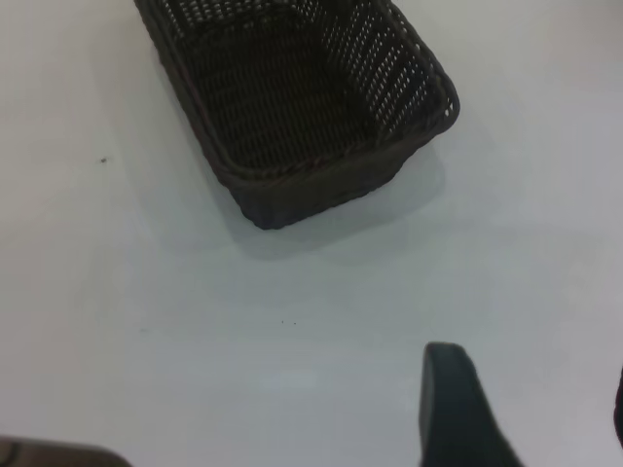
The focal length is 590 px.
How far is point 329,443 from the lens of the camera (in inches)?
16.45

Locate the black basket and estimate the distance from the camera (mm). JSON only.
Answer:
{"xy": [301, 106], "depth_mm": 562}

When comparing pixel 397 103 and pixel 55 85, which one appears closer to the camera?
pixel 397 103

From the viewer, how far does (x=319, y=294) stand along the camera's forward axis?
0.48 metres

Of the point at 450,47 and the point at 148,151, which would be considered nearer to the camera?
the point at 148,151

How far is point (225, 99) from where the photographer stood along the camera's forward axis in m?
0.56

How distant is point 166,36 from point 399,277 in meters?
0.27

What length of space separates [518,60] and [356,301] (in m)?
0.32

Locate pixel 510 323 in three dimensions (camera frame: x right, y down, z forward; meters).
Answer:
(0.159, 0.066, 0.465)

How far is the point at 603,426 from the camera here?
0.42 m

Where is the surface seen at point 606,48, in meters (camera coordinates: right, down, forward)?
(0.314, -0.200, 0.625)

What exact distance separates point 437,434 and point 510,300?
16.12 inches

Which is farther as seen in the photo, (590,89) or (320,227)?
(590,89)

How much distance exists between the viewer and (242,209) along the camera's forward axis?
1.589 feet

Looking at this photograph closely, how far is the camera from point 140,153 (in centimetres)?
54.7

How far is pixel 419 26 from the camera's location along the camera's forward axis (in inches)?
25.17

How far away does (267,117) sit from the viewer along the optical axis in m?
0.55

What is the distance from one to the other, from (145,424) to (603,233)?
0.40 metres
